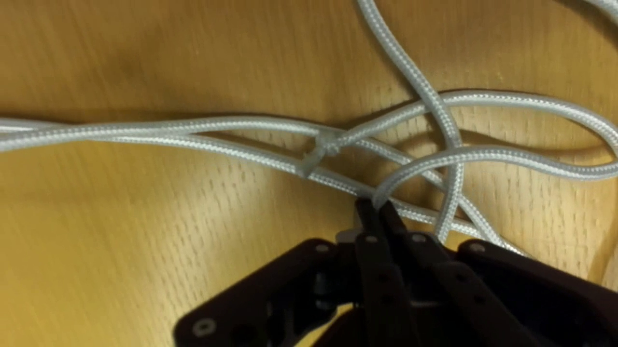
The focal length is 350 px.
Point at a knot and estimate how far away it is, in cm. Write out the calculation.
Pixel: (327, 147)
Edges: (300, 164), (337, 137)
Span in pixels = √((337 − 300)² + (164 − 137)²) = 46 px
True span ≈ 2.1 cm
Depth = focal length × true span ÷ span in pixels = 350 × 2.1 ÷ 46 = 16.0 cm
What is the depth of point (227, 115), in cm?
16.3
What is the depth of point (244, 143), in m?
0.167
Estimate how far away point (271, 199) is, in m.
0.174
